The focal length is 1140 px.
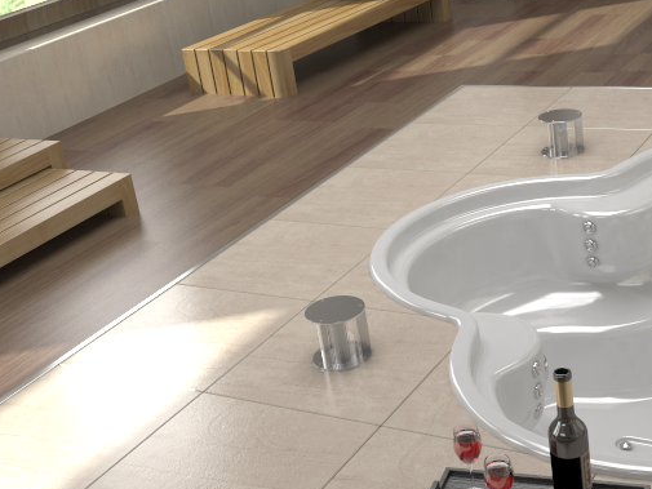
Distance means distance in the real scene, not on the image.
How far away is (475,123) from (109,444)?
228 cm

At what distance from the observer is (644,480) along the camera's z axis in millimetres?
2190

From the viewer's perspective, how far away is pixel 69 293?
3.50 metres

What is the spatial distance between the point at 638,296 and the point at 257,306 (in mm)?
1304

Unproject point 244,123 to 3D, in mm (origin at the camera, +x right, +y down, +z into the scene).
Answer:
(-350, -524, 4937)

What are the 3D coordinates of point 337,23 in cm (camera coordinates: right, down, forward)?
(6, -106, 549)

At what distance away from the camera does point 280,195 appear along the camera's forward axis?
4013mm

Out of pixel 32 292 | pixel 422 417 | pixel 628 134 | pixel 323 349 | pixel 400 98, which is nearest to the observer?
pixel 422 417

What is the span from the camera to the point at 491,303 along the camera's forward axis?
3.75 meters

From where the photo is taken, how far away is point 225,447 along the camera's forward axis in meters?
2.55

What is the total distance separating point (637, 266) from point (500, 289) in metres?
0.45

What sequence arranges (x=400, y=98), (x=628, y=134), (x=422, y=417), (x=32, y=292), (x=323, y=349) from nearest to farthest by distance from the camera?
(x=422, y=417) → (x=323, y=349) → (x=32, y=292) → (x=628, y=134) → (x=400, y=98)

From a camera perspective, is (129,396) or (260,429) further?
(129,396)

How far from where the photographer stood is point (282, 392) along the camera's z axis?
2.73 metres

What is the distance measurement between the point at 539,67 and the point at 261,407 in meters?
2.83

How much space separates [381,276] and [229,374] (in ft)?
1.88

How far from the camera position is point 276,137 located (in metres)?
4.67

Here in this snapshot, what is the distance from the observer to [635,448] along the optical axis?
3411 millimetres

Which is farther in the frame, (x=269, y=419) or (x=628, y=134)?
(x=628, y=134)

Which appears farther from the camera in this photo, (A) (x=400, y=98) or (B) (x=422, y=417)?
(A) (x=400, y=98)

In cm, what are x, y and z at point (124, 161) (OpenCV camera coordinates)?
(-82, -34, 469)

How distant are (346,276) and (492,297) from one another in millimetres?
681

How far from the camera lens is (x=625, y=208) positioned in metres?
3.55
